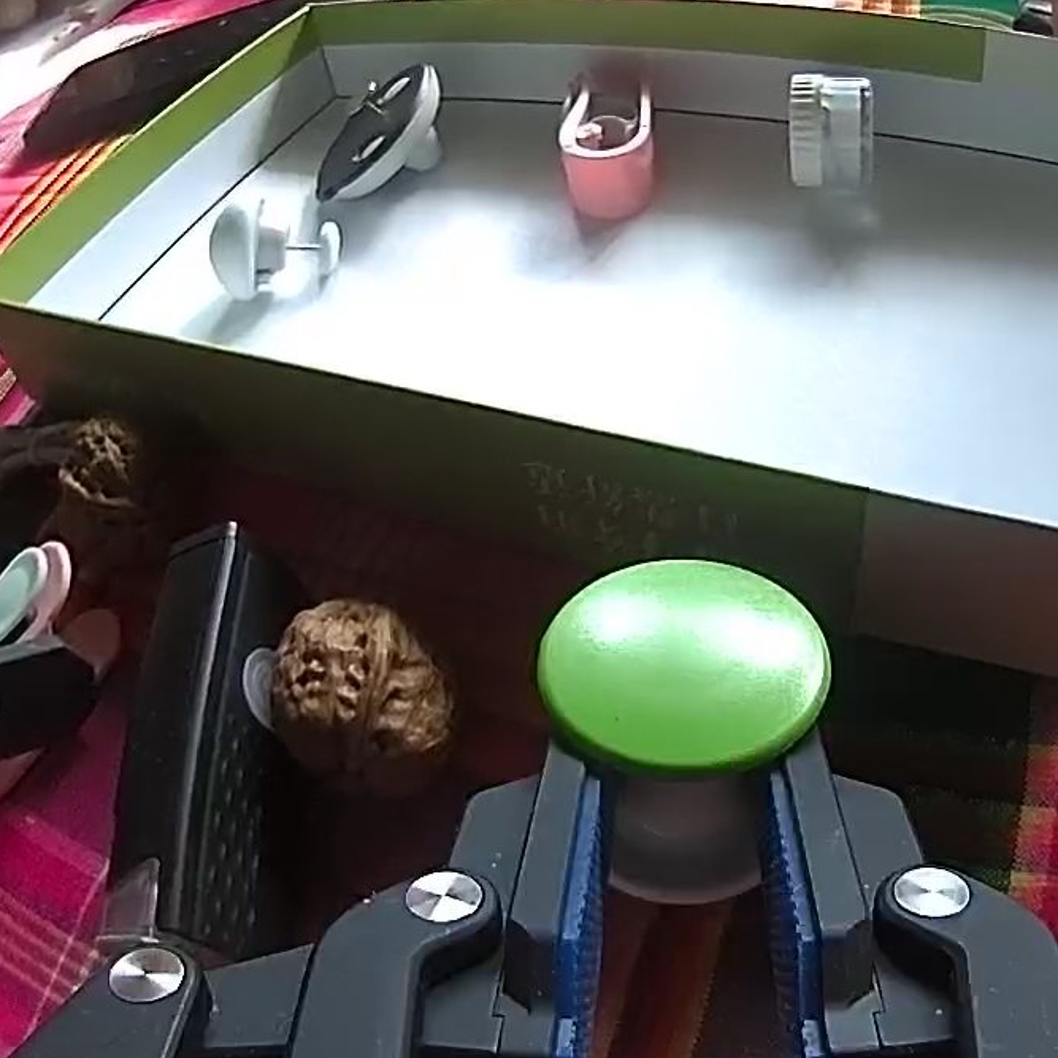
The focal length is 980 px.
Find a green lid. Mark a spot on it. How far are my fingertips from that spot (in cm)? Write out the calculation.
Where the fingertips would meet: at (679, 730), depth ≈ 12.9 cm
Green lid: at (682, 668), depth ≈ 10.7 cm
Ahead = object depth - fingertip depth = 10.7 - 12.9 = -2.2 cm
Right of the fingertips ≈ 0.0 cm
Down from the fingertips ≈ -1.4 cm
Distance = sqrt(ahead^2 + right^2 + down^2) = sqrt((-2.2)^2 + 0.0^2 + (-1.4)^2) = 2.6 cm
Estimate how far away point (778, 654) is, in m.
0.11
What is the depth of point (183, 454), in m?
0.19
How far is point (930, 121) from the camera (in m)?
0.23
